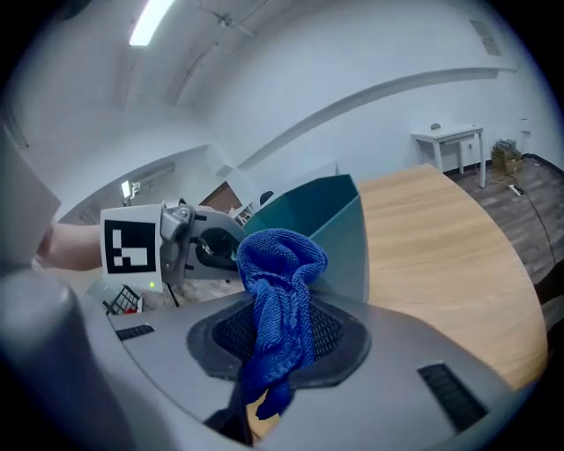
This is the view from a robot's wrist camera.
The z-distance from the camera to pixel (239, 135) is 206.1 cm.
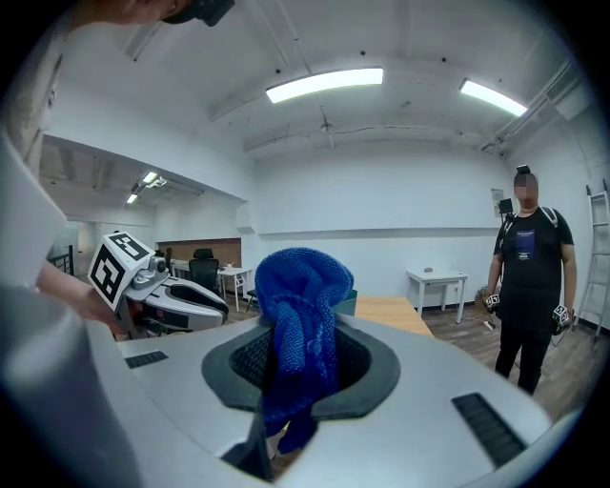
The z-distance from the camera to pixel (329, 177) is 255.4 cm.
